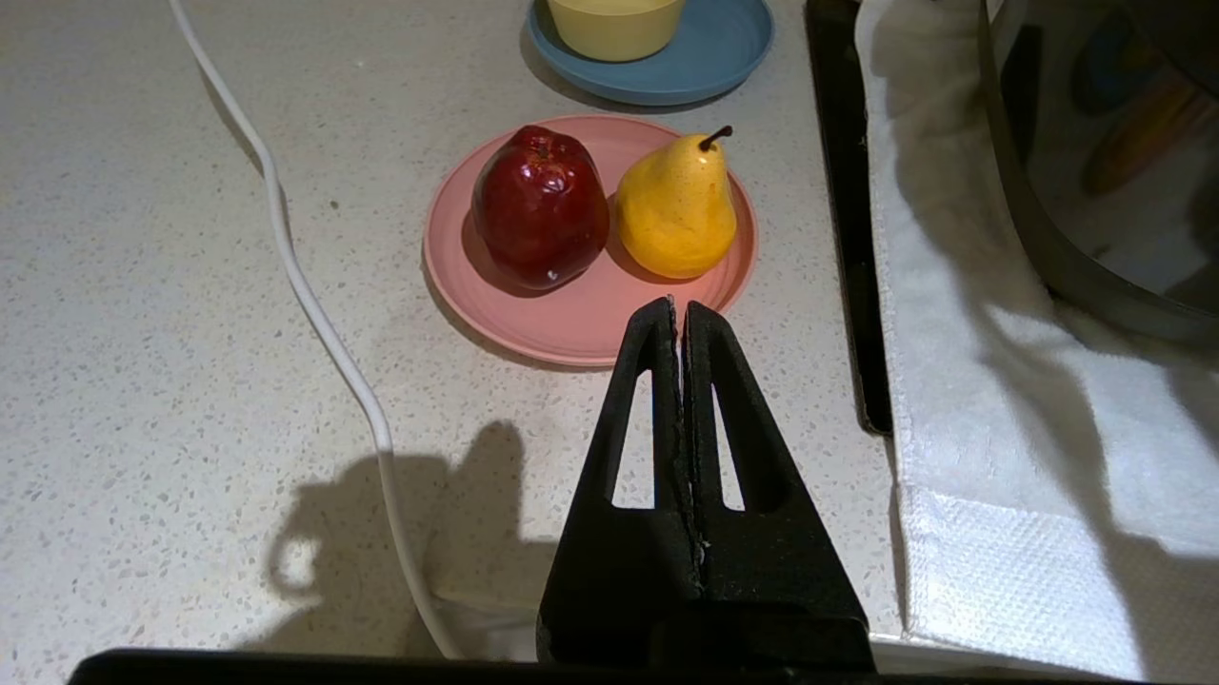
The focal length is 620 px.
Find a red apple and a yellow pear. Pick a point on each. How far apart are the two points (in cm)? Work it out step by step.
Red apple: at (539, 207), depth ≈ 31.2 cm
Yellow pear: at (674, 193), depth ≈ 32.9 cm
Difference across the image ≈ 7.1 cm
Depth difference = 32.9 - 31.2 = 1.7 cm
Distance = √(difference across the image² + depth difference²) = √(7.1² + 1.7²) = 7.3 cm
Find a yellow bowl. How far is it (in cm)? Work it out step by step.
Location: (615, 29)
Edges: (557, 30), (675, 30)
Apparent size = 675 - 557 = 118 px
Physical size ≈ 9.3 cm
Distance from the camera = focal length · physical size / apparent size = 620 · 9.3 / 118 = 48.9 cm
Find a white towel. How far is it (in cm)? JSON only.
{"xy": [1055, 429], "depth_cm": 33.2}
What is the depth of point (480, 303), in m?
0.363
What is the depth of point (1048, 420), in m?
0.334
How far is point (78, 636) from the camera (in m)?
0.270
